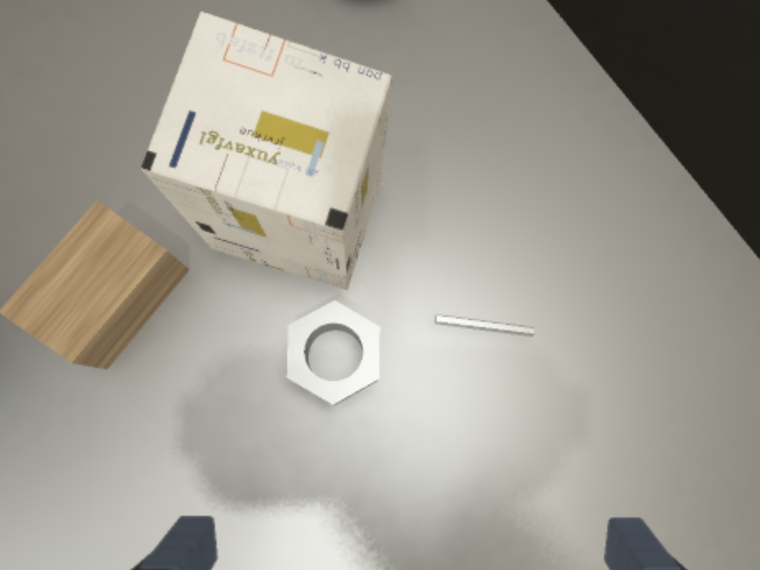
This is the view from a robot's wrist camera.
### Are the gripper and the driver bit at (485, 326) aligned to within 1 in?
nope

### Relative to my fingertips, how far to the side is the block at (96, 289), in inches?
left 4.9 in

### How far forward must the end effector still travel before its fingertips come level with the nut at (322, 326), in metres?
0.097 m

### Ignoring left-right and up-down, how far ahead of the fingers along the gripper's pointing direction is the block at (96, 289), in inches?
3.2 in

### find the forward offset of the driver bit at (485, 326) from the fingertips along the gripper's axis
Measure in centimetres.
11.9 cm

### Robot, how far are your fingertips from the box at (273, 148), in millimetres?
125 mm

